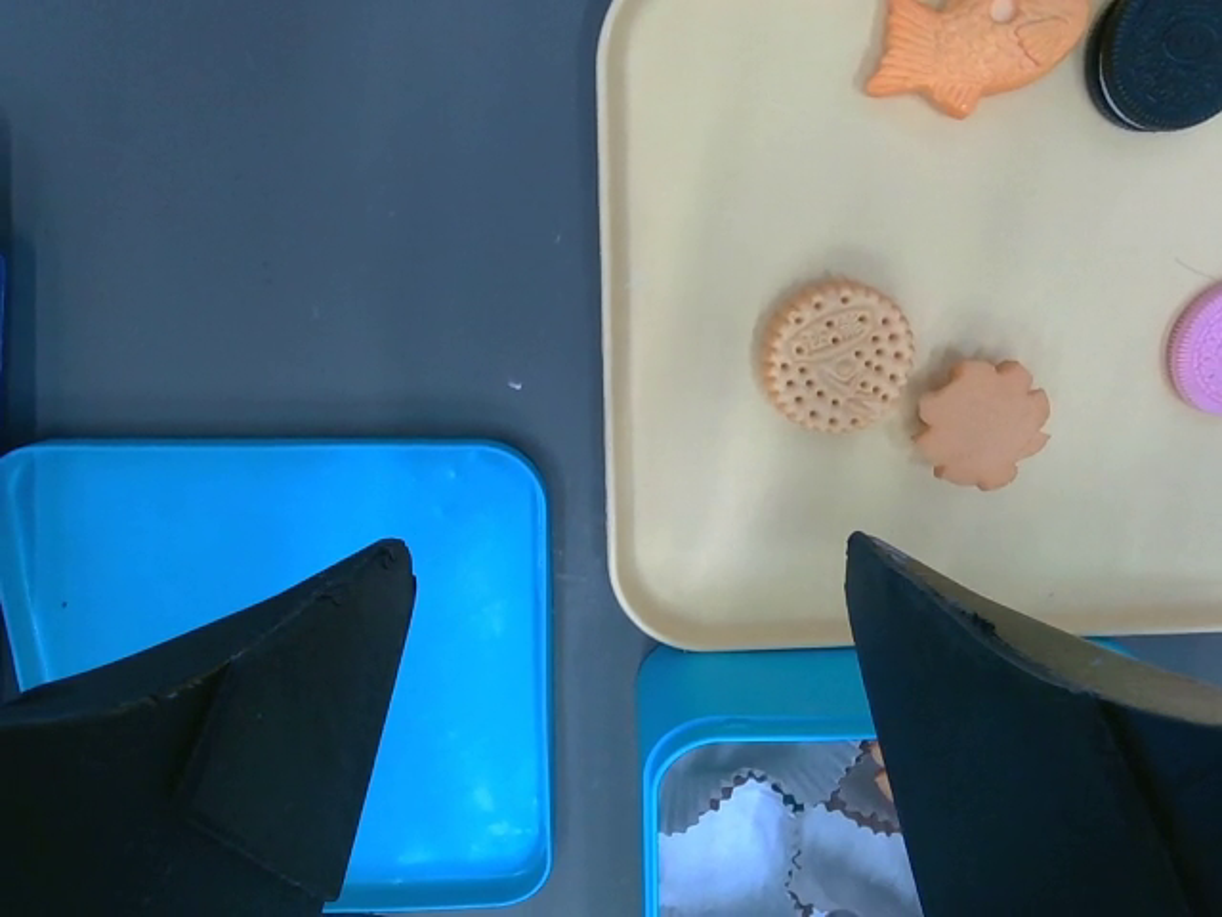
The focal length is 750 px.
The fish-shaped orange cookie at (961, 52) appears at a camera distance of 8.4 inches.
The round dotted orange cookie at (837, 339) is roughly 1.9 inches across.
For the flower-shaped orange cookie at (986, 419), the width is 1.6 inches.
